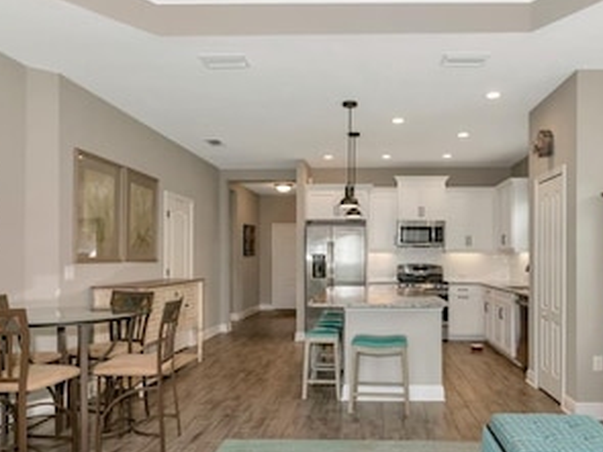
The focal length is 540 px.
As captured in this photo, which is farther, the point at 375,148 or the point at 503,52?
the point at 375,148

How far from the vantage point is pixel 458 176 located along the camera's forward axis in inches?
347

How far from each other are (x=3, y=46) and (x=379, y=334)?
366 cm

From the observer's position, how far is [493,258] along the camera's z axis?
27.6 ft

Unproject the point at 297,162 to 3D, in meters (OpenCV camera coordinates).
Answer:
(-0.01, -1.01, 8.60)

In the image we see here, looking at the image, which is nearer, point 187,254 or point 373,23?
point 373,23

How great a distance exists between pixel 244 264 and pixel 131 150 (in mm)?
5326

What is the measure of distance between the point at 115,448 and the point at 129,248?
8.65 ft

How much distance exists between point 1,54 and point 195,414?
3147mm

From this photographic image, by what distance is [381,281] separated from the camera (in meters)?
8.62

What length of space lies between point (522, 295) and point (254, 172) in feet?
16.6

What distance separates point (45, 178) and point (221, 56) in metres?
1.83

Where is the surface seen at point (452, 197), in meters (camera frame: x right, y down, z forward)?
(2.48, -0.46, 8.40)

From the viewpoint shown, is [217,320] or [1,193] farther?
[217,320]

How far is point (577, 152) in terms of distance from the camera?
412 cm

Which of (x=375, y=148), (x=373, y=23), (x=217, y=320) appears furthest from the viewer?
(x=217, y=320)

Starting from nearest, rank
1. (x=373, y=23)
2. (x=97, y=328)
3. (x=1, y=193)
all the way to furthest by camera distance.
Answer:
(x=373, y=23) < (x=1, y=193) < (x=97, y=328)

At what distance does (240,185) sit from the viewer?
10.0 m

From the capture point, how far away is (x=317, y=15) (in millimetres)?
3614

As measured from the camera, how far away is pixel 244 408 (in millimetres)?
4656

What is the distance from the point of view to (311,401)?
4.78 metres

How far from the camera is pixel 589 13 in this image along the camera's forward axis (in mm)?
3149

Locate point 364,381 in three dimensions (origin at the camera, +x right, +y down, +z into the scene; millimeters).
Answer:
(594, 1390, 4730)
